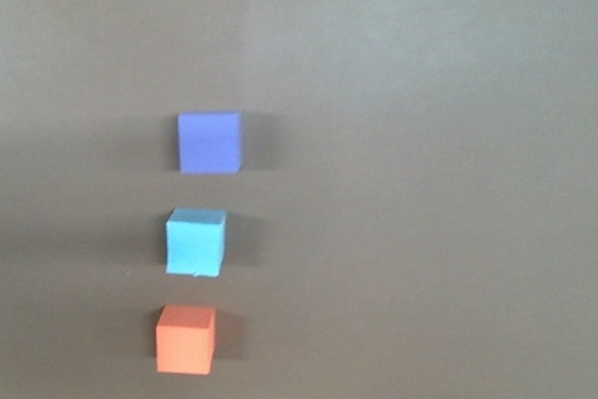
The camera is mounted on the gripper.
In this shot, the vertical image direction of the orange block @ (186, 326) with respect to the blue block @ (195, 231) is down.
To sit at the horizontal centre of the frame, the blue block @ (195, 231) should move right.
